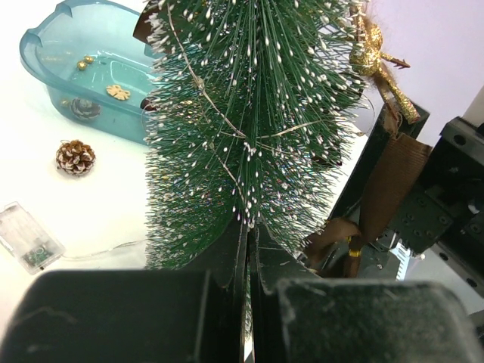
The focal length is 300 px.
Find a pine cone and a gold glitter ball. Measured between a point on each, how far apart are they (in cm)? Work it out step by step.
Pine cone: at (74, 156), depth ~ 35.8 cm
Gold glitter ball: at (81, 64), depth ~ 48.8 cm
Gap in the image plane ~ 17.7 cm
Depth gap = 48.8 - 35.8 = 13.0 cm
Total distance = sqrt(gap in the image plane**2 + depth gap**2) = sqrt(17.7**2 + 13.0**2) = 22.0 cm
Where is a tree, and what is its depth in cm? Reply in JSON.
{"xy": [255, 94], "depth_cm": 11.7}
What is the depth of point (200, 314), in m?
0.03
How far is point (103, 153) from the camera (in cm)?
41.4
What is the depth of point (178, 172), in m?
0.14
